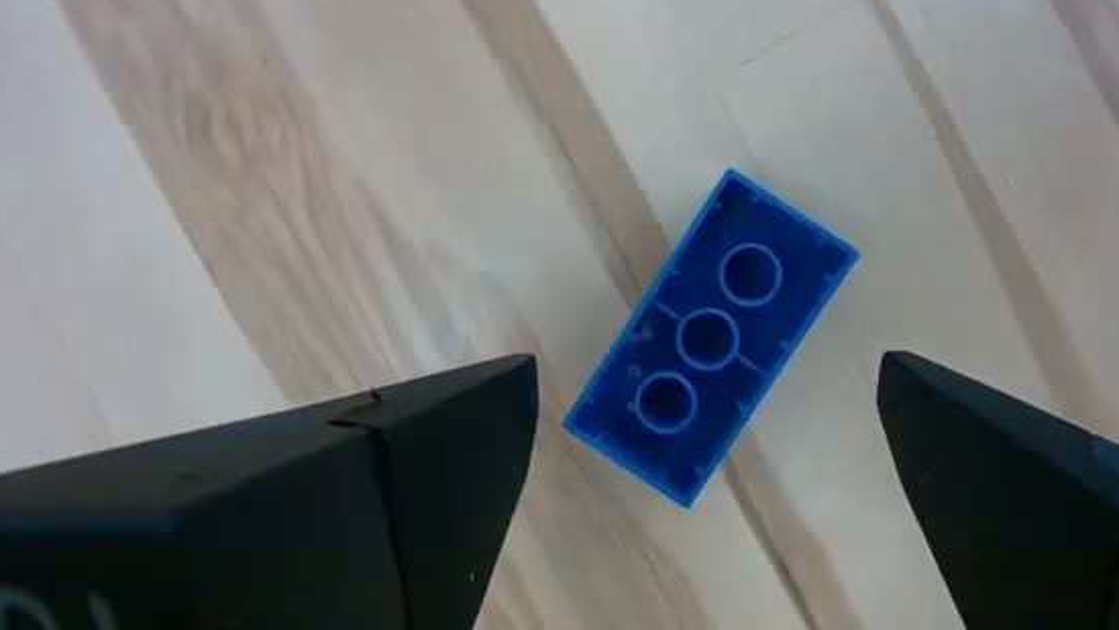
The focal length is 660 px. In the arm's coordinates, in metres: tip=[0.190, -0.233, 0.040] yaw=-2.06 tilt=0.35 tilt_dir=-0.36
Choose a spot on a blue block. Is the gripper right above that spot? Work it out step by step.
Blue block: pixel (716, 337)
Going straight down, the gripper lands at: (705, 361)
Error right in the image ~ 0.002 m
Error up in the image ~ 0.005 m
Image right, in the arm's axes = (cos(yaw), sin(yaw)) = (cos(-2.06), sin(-2.06)) = (-0.470, -0.883)
Image up, in the arm's axes = (-sin(yaw), cos(yaw)) = (0.883, -0.470)
Move = error right * image right + error up * image up = 0.002 * (-0.470, -0.883) + 0.005 * (0.883, -0.470) = (0.003, -0.004) m
New position = tip + move = (0.190, -0.233) + (0.003, -0.004) = (0.193, -0.237) m
Distance to move = sqrt(0.003**2 + (-0.004)**2) = 0.005 m
Lined up (within 0.02 m)? 0.005 < 0.02, so yes
